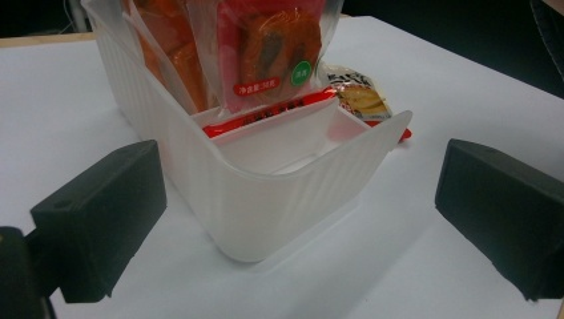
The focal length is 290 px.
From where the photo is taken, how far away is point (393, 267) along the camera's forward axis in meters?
0.20

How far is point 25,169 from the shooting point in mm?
207

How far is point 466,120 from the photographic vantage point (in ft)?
1.25

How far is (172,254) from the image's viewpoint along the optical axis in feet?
0.58

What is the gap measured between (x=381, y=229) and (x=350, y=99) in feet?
0.55

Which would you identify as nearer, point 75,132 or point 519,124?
point 75,132

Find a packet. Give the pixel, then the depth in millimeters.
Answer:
(362, 99), 336 millimeters

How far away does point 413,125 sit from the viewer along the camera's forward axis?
34.4cm

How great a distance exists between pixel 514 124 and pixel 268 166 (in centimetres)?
37.2

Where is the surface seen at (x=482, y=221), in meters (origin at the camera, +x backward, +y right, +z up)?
(-0.073, 0.051, -0.016)

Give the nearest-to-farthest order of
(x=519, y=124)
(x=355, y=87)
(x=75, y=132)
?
(x=75, y=132)
(x=355, y=87)
(x=519, y=124)

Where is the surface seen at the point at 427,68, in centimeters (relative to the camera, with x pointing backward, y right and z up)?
(-49.6, 25.1, 15.8)

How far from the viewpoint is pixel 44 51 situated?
0.33 m

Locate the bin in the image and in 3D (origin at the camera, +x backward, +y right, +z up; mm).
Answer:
[265, 200], at (-126, -7, -18)

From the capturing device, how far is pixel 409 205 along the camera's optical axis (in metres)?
0.24

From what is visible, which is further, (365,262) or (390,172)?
(390,172)

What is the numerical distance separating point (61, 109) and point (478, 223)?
0.32m

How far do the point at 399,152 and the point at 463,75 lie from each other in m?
0.32

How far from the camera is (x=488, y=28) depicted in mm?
701
